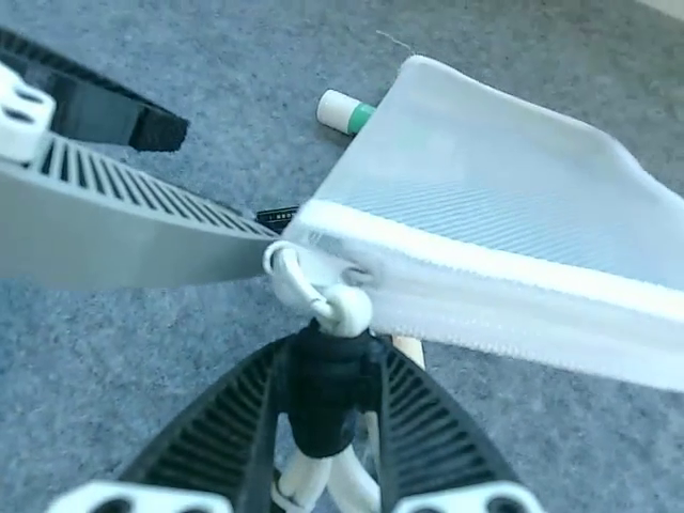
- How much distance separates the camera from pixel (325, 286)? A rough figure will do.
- 5 in
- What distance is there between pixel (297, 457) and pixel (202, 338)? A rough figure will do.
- 4 in
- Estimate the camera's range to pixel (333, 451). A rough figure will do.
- 5 in
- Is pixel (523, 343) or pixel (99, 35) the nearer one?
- pixel (523, 343)
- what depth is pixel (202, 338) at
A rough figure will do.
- 8 in
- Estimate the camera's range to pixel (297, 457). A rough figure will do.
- 5 in
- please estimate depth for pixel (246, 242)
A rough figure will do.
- 5 in
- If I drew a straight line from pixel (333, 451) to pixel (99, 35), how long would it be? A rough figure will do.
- 13 in
